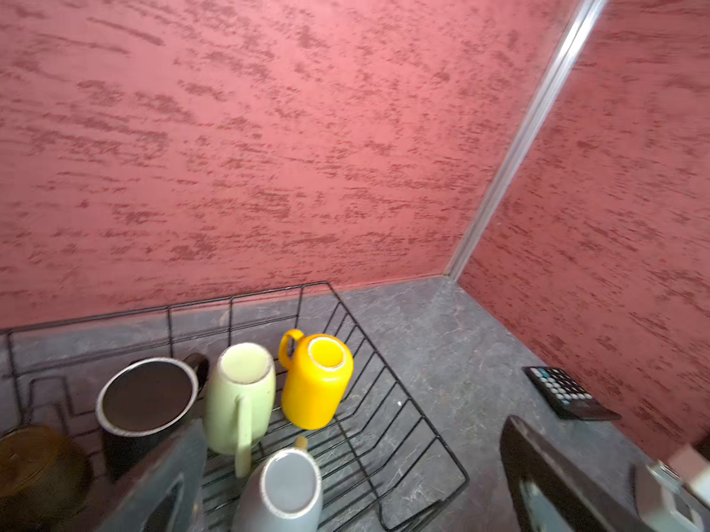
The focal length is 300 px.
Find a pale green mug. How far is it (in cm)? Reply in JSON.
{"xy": [241, 389], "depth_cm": 31.1}
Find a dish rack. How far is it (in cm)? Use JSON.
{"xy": [52, 353], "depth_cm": 40.8}
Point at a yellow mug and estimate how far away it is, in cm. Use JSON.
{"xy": [318, 368], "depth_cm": 36.8}
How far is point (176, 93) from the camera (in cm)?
37.3
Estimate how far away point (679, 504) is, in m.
0.466
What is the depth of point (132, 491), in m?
0.065
